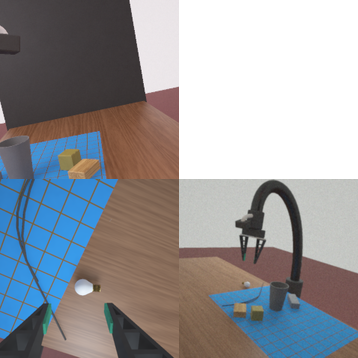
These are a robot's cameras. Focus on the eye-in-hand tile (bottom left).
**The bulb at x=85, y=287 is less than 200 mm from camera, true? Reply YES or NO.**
NO.

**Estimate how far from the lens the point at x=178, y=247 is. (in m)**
The camera is 0.272 m from the point at x=178, y=247.

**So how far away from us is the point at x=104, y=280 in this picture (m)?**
Roughly 0.277 m from the viewpoint.

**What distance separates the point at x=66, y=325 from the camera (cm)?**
The depth is 29.2 cm.

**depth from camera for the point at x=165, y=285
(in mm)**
Depth: 286 mm.

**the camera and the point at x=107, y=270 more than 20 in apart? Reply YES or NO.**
NO.

